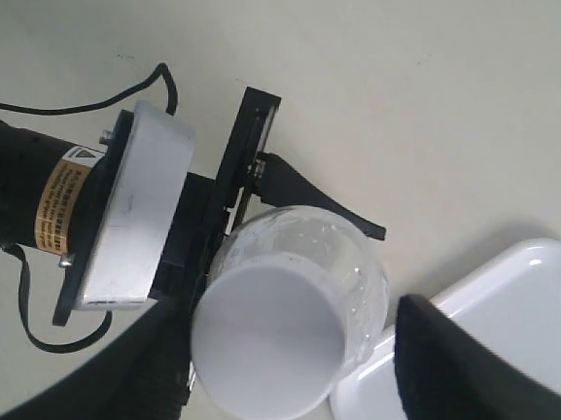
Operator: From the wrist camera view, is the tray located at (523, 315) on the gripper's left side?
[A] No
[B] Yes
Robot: [A]
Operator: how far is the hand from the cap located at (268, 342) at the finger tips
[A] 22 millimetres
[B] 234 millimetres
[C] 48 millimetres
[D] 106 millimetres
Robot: [A]
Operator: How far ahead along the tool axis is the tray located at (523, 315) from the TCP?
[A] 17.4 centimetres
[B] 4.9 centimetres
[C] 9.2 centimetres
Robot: [A]
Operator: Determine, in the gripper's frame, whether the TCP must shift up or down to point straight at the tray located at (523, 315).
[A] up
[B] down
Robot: [B]
